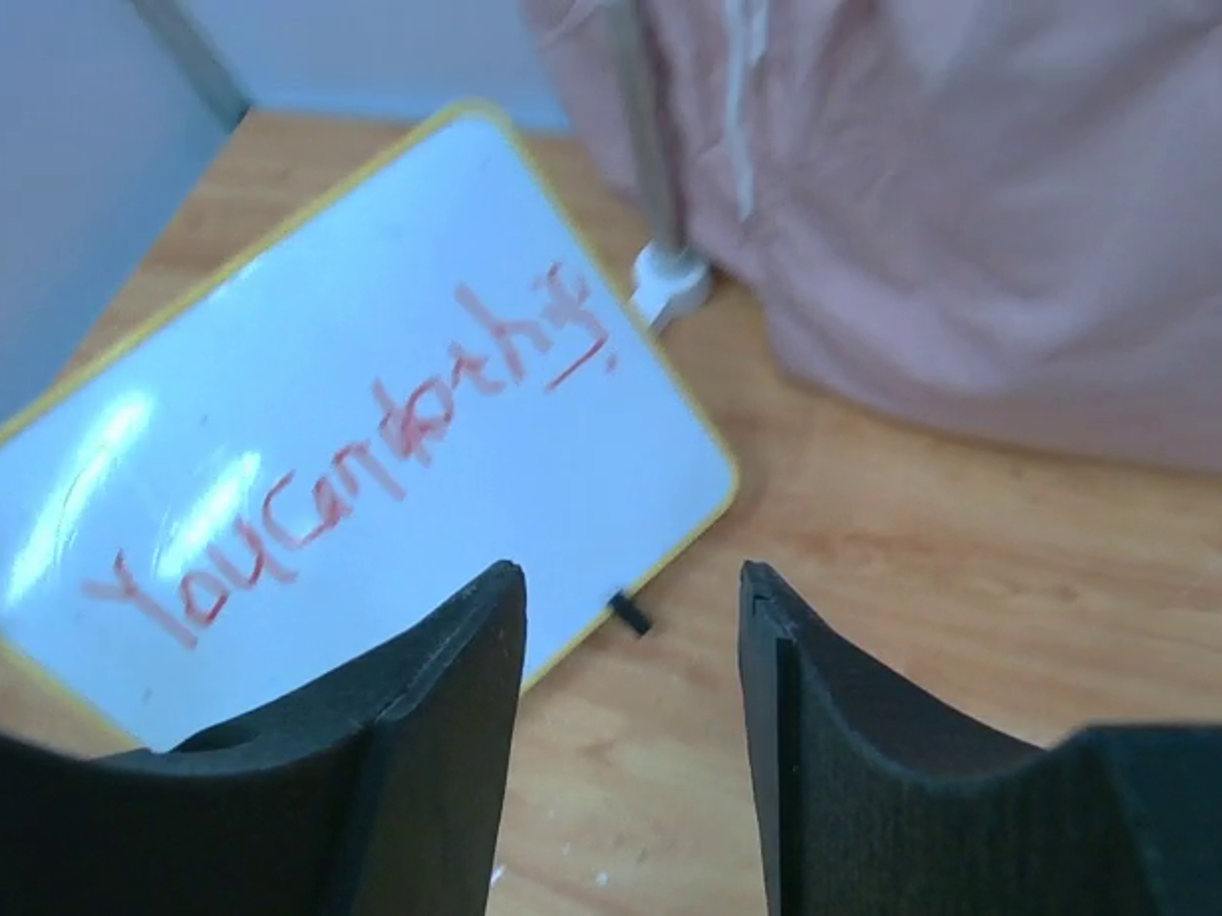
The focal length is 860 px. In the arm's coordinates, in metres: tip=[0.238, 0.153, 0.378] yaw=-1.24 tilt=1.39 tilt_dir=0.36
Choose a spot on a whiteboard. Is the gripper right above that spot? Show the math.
Whiteboard: pixel (402, 412)
Spot straight below the gripper: (786, 843)
Gap right in the image ≈ -0.173 m
Gap up in the image ≈ 0.193 m
Image right, in the arm's axes = (cos(yaw), sin(yaw)) = (cos(-1.24), sin(-1.24)) = (0.325, -0.946)
Image up, in the arm's axes = (-sin(yaw), cos(yaw)) = (0.946, 0.325)
Move = gap right * image right + gap up * image up = -0.173 * (0.325, -0.946) + 0.193 * (0.946, 0.325) = (0.126, 0.226) m
Goal = tip + move = (0.238, 0.153) + (0.126, 0.226) = (0.364, 0.379) m
Distance to move = sqrt(0.126^2 + 0.226^2) = 0.259 m
Lined up (within 0.02 m)? 0.259 >= 0.02, so no
